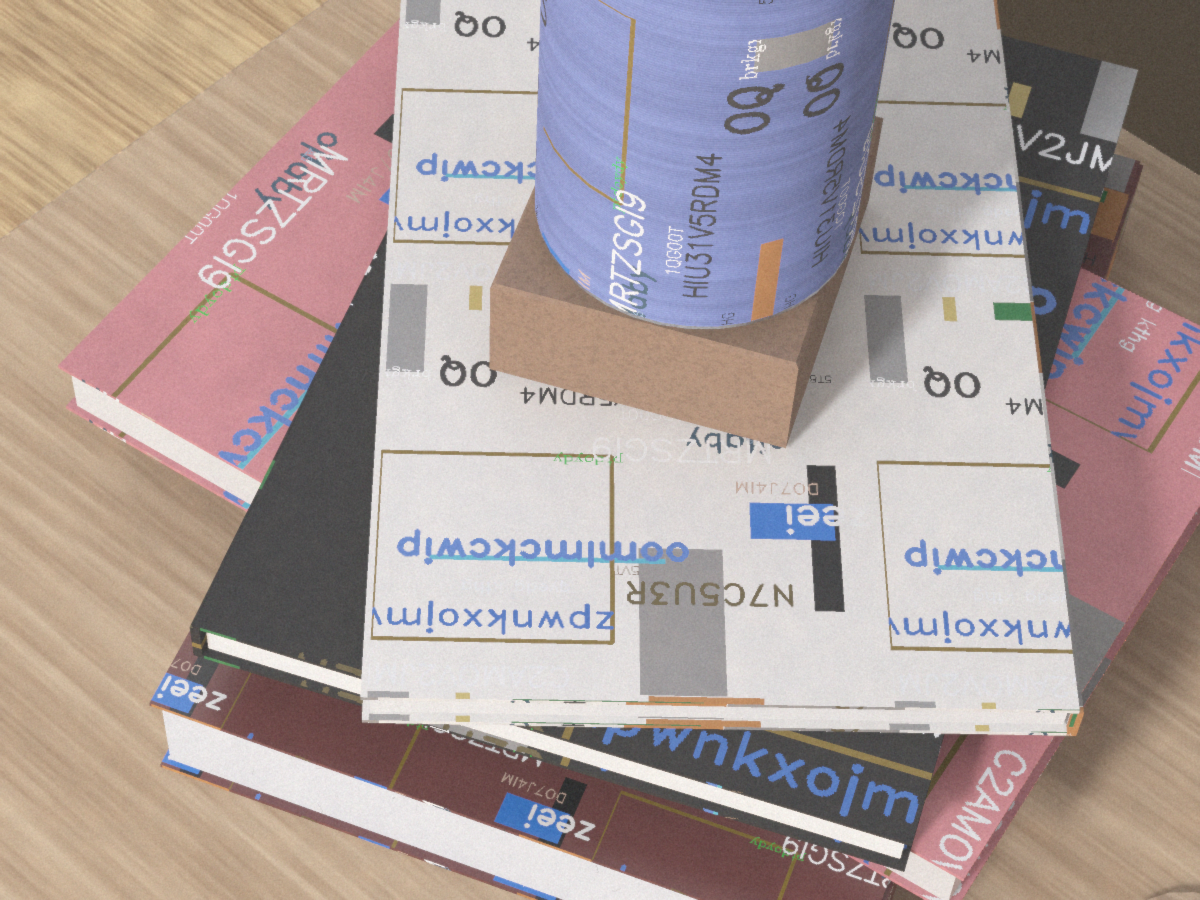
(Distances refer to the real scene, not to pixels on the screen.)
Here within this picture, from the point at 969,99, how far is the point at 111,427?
0.681ft

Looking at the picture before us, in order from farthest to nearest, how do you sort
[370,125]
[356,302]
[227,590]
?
1. [370,125]
2. [356,302]
3. [227,590]

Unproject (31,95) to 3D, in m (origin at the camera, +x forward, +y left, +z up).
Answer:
(1.651, 0.340, 0.212)

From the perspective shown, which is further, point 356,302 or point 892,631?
point 356,302

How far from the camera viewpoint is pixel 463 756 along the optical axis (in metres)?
0.566

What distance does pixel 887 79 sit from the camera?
2.080 ft

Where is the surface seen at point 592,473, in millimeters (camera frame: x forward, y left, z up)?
(565, 2, -5)

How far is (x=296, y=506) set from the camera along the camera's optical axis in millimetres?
569

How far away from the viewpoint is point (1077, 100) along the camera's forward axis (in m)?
0.646

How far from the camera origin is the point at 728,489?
564mm

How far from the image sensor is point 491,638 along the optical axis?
54.0 centimetres

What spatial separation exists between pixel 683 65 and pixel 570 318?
0.272 feet

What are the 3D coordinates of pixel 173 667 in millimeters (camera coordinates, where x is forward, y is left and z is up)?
(576, 89, -45)

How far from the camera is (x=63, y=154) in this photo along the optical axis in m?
1.624

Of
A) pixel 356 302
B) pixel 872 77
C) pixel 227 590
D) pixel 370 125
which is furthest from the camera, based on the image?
pixel 370 125

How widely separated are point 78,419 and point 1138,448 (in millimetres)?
243

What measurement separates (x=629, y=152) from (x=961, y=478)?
10.8 cm

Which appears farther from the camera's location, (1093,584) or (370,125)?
(370,125)

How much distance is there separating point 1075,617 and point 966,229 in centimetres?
9.2

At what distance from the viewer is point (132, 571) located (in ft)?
2.039

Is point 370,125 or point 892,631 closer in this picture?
point 892,631

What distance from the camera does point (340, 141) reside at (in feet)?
2.115

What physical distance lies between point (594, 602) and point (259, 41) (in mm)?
1191
